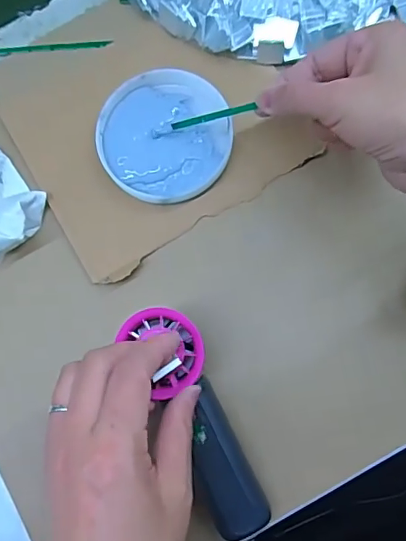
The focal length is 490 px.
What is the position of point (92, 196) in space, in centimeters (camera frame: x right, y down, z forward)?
(-8.7, -5.8, 38.7)

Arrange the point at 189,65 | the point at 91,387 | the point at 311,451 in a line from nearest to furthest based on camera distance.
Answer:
the point at 91,387
the point at 311,451
the point at 189,65

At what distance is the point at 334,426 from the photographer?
0.367 metres

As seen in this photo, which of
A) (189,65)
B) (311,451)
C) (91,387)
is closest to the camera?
(91,387)

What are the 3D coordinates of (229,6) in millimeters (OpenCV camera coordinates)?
(20, -197, 374)

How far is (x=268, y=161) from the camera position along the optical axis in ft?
1.238

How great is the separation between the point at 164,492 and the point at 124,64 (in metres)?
0.324

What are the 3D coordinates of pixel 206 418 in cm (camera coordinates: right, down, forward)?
(0.2, 9.6, 31.8)

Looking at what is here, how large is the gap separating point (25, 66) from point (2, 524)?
1.149 ft

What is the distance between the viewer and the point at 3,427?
1.180 ft

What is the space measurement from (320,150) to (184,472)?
245mm

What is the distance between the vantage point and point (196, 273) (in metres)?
0.392

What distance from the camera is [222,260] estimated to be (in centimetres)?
39.4

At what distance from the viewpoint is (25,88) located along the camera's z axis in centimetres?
40.1

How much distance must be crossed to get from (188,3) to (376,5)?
0.461 ft

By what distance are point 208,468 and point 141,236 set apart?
0.175 meters

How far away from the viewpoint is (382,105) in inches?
10.54

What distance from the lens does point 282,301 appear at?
0.390 metres

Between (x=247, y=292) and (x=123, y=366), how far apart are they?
0.523 ft

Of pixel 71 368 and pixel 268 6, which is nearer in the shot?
pixel 71 368

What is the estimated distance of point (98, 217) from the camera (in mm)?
383

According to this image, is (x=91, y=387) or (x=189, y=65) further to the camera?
(x=189, y=65)

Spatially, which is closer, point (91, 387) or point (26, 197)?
point (91, 387)
